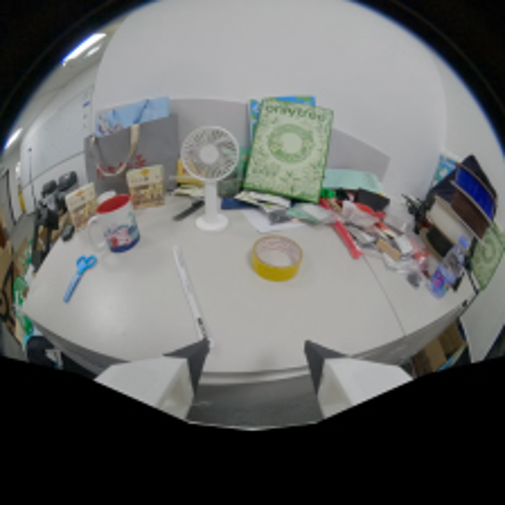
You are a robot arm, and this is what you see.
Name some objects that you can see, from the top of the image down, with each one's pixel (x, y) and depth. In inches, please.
white handheld fan: [208, 154], 12.3 in
gray paper bag: [109, 158], 15.2 in
small beige box: [145, 185], 17.1 in
white and red mug: [116, 215], 11.3 in
yellow tape roll: [276, 258], 14.2 in

